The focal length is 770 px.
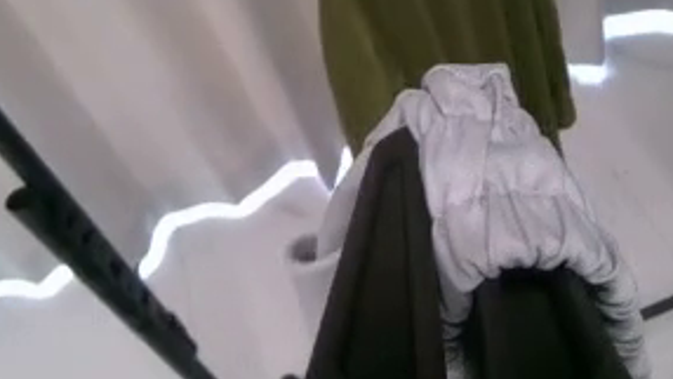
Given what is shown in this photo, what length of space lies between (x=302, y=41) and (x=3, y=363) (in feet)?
2.638

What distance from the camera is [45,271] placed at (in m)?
1.494

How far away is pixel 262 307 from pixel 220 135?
314 millimetres

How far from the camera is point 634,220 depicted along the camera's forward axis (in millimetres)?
1256

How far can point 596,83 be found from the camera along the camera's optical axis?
145.5 cm

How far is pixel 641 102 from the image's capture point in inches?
55.17

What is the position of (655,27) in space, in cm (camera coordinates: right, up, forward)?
(62.7, 31.9, 146.5)

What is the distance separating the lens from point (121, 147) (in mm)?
1341

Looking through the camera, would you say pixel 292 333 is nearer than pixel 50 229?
No

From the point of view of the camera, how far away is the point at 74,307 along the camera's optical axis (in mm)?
1459

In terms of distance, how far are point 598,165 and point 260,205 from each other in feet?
2.089

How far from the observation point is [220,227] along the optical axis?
149.0cm

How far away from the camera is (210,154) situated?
140.2 centimetres

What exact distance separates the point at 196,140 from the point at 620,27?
2.725 ft

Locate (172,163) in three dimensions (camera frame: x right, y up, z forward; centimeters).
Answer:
(-29.4, 4.8, 139.5)

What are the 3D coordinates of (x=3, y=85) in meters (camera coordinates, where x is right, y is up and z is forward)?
(-0.507, 0.159, 1.178)

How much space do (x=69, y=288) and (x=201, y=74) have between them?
523 mm

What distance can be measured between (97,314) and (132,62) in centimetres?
49.2

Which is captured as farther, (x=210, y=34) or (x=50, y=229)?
(x=210, y=34)

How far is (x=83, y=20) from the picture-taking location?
1153mm
